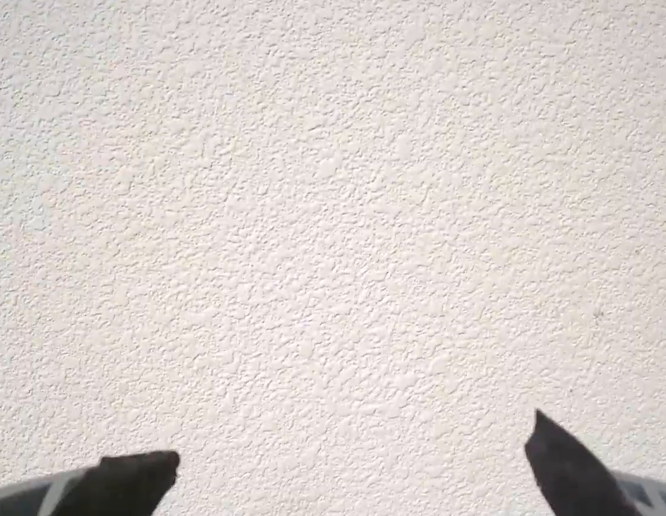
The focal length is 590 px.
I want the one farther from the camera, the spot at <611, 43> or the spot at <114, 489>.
The spot at <611, 43>
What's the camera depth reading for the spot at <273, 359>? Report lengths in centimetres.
29 cm
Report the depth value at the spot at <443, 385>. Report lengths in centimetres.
30 cm
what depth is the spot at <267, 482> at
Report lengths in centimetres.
29 cm
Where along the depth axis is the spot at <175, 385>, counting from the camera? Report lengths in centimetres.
28 cm
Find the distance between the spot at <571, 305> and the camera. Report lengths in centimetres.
30 cm
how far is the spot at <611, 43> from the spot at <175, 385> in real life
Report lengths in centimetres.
29 cm
